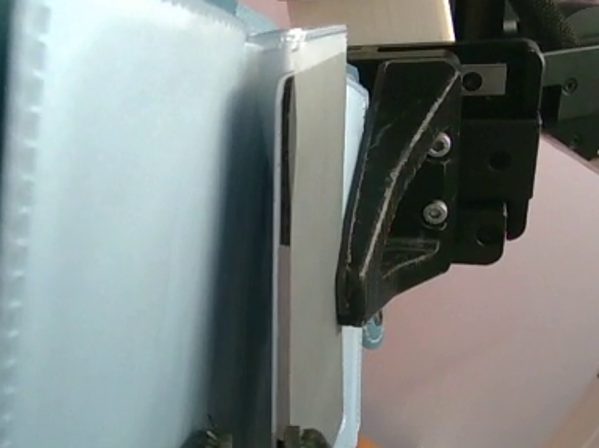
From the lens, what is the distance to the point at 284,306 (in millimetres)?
89

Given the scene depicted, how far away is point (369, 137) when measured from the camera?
15.6 centimetres

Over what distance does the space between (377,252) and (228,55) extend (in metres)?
0.068

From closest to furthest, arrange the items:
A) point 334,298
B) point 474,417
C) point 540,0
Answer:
point 334,298
point 540,0
point 474,417

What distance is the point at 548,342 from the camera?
791 mm

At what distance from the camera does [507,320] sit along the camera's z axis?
2.612ft

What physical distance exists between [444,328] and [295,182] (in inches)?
29.89

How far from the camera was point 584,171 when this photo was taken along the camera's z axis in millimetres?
748

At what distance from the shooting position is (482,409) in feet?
2.701

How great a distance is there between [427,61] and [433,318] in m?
0.679

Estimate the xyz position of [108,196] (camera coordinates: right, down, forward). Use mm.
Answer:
(-19, -3, 60)

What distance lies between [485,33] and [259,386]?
219 mm

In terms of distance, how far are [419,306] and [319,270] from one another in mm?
727

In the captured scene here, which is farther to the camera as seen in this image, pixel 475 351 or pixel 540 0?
pixel 475 351

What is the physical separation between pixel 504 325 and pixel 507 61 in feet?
2.180

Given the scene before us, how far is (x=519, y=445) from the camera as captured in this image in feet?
2.700

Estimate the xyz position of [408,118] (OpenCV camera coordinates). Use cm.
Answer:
(2.7, -2.7, 15.9)

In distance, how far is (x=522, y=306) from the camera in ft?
2.592

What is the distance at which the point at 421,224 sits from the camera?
0.605ft

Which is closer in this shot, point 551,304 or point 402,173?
point 402,173

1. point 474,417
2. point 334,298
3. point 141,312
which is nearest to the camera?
point 141,312

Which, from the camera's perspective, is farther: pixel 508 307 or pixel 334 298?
pixel 508 307

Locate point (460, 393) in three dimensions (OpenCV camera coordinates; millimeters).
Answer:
(213, 227, 825)
